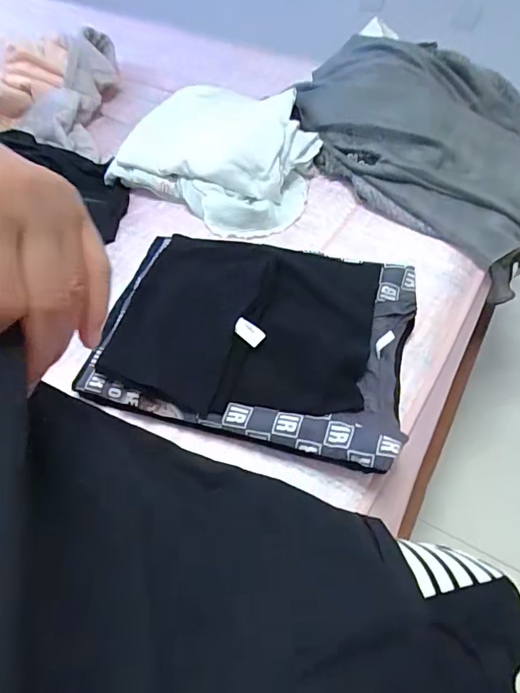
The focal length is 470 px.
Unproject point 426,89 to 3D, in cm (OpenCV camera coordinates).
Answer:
(25.4, -39.2, 72.2)

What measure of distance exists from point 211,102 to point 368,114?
256mm

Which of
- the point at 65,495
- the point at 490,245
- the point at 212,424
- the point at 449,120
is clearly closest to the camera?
the point at 65,495

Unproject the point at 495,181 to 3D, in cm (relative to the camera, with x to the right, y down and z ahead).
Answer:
(37.0, -26.0, 74.2)

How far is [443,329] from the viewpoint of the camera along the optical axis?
0.629m

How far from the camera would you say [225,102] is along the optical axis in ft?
2.526

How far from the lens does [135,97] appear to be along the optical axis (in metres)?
0.945

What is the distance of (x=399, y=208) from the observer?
72.7 cm

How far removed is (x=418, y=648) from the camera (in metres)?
0.378

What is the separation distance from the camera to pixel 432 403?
0.576 m

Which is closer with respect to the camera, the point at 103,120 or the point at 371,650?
the point at 371,650

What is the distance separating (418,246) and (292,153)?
0.815 feet

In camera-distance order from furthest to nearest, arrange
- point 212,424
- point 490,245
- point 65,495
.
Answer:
point 490,245 → point 212,424 → point 65,495

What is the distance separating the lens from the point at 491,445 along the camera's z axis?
122.9 centimetres

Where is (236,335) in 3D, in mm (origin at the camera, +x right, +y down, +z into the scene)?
(-27, -13, 554)

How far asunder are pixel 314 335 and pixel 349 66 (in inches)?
19.91

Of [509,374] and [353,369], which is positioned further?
[509,374]

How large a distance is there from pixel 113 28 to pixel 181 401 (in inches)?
31.11

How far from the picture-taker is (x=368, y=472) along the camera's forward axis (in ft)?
1.708

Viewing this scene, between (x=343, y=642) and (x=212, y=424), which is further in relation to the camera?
(x=212, y=424)

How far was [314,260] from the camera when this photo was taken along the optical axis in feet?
2.052

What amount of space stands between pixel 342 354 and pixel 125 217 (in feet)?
1.349

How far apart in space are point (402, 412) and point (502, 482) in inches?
33.48
